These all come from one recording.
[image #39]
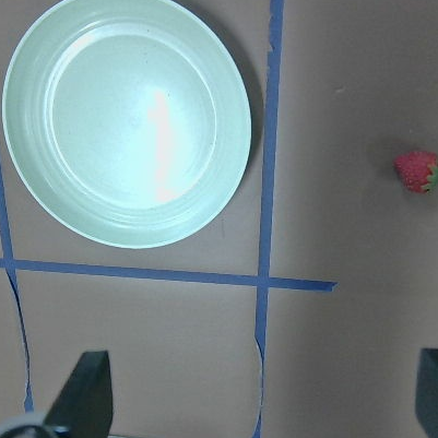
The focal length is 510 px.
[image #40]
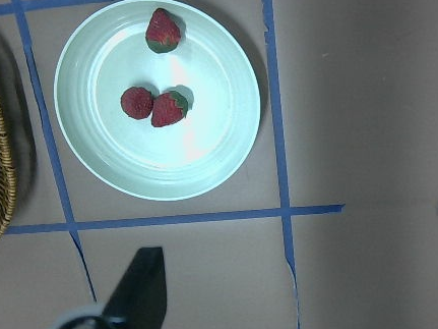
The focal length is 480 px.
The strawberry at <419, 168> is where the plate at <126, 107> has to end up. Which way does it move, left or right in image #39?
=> right
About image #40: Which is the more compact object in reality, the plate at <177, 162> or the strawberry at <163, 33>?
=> the strawberry
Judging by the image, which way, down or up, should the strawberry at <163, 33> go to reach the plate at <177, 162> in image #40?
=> down
